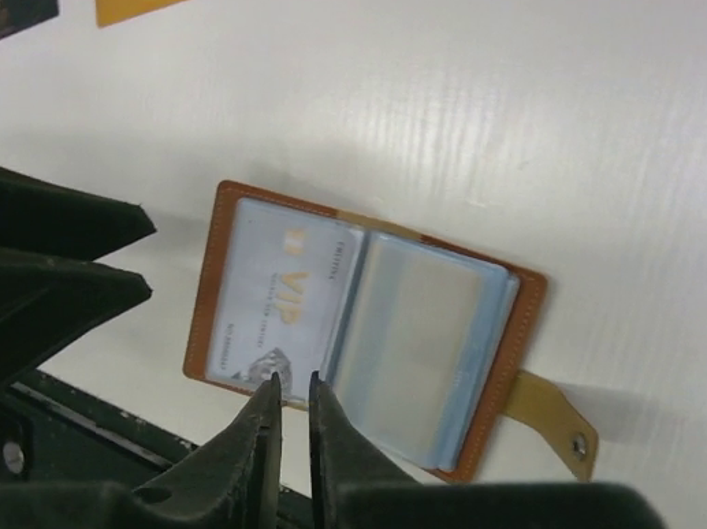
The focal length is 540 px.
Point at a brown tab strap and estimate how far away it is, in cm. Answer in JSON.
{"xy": [538, 403], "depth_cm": 22.1}
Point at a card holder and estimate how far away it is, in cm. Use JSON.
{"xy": [413, 321], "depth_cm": 24.6}
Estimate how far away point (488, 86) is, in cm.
21.6
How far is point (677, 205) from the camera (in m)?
0.188
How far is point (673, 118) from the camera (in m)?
0.185
